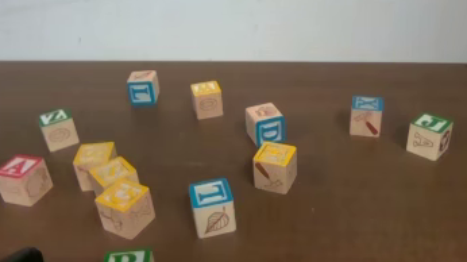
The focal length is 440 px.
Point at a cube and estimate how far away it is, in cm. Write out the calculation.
Pixel: (429, 138)
Opposite edges: (409, 129), (448, 143)
Size in pixels = sqrt((448 - 409)^2 + (143 - 129)^2) = 41 px
Physical size: about 3.9 cm
Distance = focal length * physical size / size in pixels = 440 * 3.9 / 41 = 41.9 cm
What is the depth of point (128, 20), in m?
0.635
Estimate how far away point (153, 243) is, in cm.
33.5
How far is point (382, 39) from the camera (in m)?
0.613
